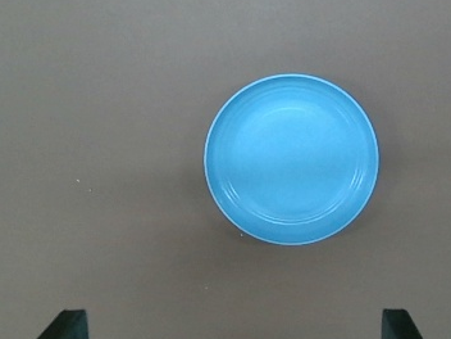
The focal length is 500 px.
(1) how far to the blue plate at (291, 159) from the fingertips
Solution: 16.6 in.
